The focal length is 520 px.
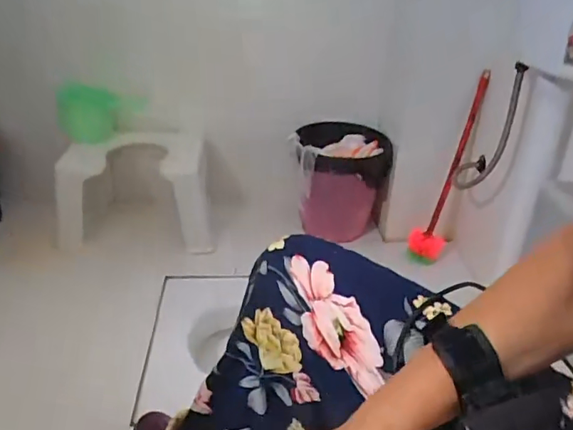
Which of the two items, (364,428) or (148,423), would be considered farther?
(148,423)

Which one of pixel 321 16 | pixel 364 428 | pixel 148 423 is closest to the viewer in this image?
pixel 364 428

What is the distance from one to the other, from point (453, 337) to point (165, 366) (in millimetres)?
1117

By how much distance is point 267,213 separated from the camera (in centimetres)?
176.9

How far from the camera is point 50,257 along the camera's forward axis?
1.329 metres

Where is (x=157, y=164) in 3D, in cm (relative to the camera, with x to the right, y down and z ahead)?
(-37.6, -14.9, 150.4)

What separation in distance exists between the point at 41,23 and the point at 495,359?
45.42 inches

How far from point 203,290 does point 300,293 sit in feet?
2.664

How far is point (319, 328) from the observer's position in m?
0.488

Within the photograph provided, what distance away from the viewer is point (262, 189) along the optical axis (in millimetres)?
1654

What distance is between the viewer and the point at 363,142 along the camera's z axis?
4.673 ft

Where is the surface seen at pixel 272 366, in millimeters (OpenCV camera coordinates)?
(-14, 159, 542)

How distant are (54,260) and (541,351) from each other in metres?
1.246

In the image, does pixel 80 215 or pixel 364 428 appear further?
pixel 80 215

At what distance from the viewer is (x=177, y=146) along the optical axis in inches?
57.12

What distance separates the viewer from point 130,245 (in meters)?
1.438

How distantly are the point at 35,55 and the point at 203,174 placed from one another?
21.37 inches

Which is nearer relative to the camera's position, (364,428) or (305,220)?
(364,428)

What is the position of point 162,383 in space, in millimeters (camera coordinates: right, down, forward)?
(-327, 445, 1360)

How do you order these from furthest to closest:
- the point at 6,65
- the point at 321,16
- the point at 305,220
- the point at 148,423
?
the point at 305,220
the point at 6,65
the point at 148,423
the point at 321,16

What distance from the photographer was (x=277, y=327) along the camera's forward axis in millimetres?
525

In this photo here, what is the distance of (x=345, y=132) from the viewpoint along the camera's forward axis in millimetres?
1440

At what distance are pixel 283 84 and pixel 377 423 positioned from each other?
0.780m
